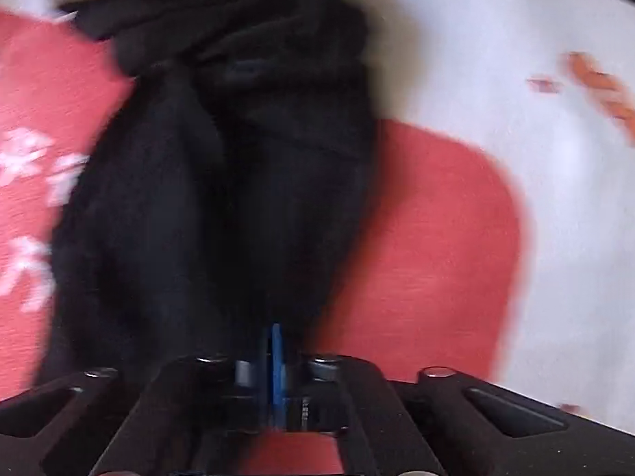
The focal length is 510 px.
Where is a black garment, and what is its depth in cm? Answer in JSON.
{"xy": [211, 219], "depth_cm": 16.0}
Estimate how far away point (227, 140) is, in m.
0.17
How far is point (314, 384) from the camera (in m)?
0.10
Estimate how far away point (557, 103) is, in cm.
17.6
